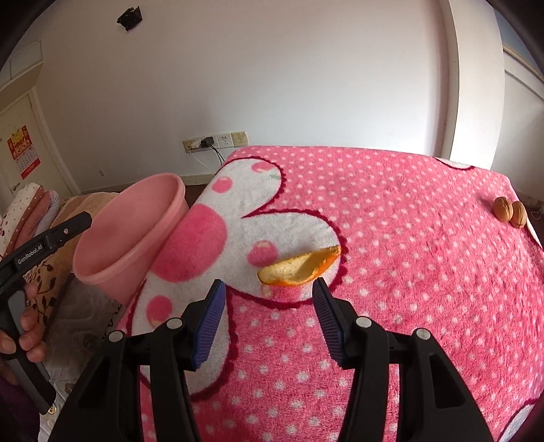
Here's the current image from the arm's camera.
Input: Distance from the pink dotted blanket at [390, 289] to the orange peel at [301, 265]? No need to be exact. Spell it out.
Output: Eight centimetres
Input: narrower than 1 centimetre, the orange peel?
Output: No
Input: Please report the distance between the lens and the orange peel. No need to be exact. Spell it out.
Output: Seventeen centimetres
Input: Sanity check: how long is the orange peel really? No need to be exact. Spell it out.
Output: Seven centimetres
